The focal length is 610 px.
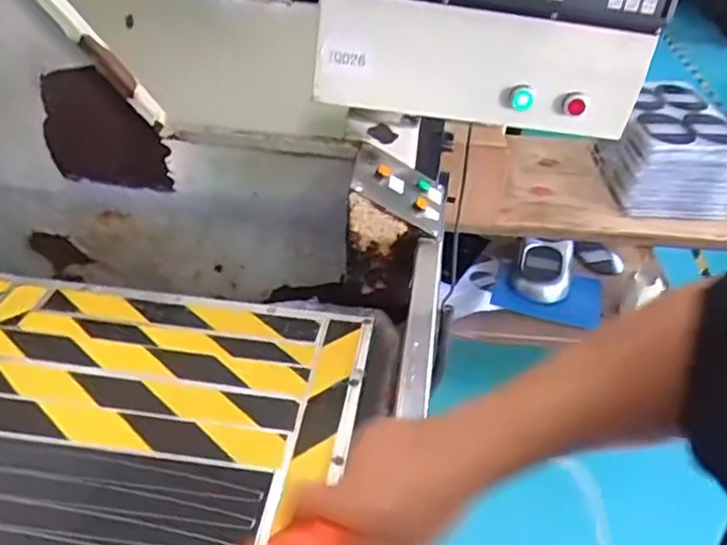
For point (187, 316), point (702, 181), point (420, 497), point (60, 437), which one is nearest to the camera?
point (420, 497)

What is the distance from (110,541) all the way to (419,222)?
467 millimetres

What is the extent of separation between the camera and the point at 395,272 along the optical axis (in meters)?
0.790

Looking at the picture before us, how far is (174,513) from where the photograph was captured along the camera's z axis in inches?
21.02

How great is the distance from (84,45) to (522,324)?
4.168ft

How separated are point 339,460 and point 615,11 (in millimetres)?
570

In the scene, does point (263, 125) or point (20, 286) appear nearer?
point (20, 286)

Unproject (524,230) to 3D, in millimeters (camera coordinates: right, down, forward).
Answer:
(384, -101, 1433)

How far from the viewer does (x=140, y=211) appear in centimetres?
96.4

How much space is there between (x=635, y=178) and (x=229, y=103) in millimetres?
1047

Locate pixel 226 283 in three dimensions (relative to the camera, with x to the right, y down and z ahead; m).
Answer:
(-0.226, 0.018, 1.018)

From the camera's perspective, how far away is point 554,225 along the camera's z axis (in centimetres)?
140.5

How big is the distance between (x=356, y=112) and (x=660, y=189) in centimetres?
93.3

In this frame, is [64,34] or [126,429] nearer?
[126,429]

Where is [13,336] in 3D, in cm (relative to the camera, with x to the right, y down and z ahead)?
(-38.8, 7.1, 69.3)

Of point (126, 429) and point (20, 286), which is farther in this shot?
point (20, 286)

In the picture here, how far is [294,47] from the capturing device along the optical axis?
1.446 metres

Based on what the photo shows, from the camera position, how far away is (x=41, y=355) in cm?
67.3

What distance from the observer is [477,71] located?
0.861m

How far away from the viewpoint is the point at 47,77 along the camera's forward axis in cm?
84.4

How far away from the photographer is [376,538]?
38.4 cm

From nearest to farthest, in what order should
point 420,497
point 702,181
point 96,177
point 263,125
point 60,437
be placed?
point 420,497
point 60,437
point 96,177
point 702,181
point 263,125

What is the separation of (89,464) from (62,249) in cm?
55.8
